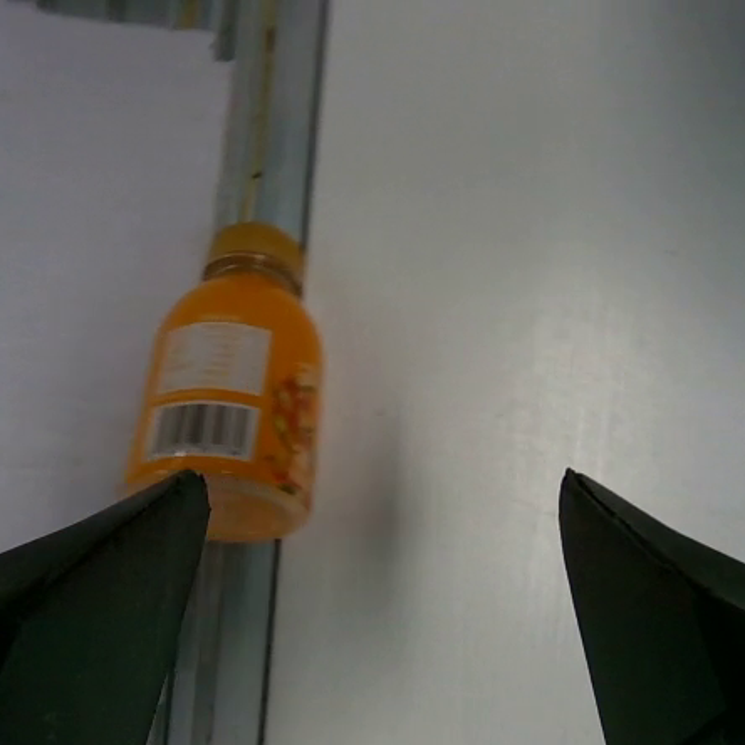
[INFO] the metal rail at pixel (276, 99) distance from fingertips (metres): 0.206
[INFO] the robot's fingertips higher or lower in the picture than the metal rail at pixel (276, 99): lower
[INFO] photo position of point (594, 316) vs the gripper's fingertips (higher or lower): higher
